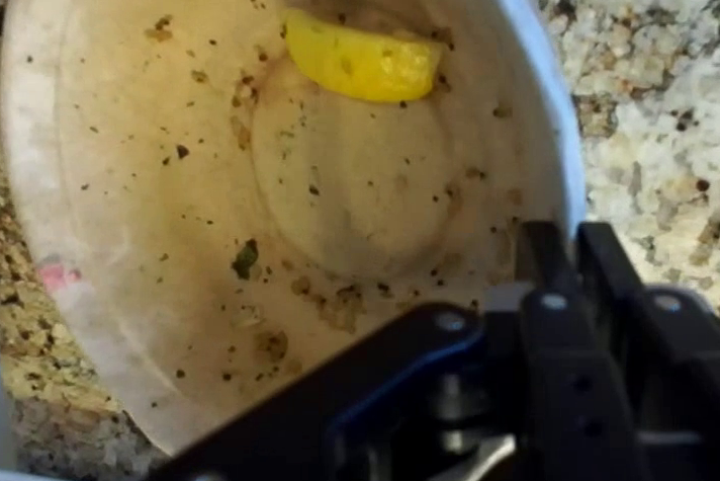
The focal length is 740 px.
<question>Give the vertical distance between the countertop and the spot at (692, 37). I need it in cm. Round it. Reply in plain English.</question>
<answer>It's 0 centimeters up.</answer>
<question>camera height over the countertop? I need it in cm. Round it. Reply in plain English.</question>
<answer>The camera is at 26 centimeters.</answer>
